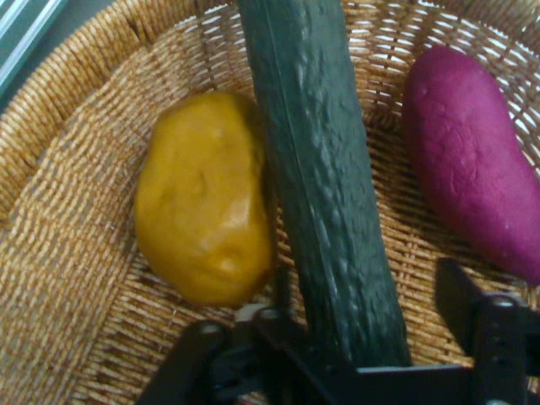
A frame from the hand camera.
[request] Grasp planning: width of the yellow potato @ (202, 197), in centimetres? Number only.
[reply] 5.2
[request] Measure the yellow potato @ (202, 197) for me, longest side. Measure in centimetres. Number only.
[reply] 8.8
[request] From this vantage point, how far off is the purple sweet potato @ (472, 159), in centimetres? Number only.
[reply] 20.8
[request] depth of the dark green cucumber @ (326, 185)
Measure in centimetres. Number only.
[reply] 17.6
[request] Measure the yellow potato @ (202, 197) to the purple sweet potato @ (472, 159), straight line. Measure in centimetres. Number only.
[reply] 10.9
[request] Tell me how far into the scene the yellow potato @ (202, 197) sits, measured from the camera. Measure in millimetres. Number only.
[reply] 194
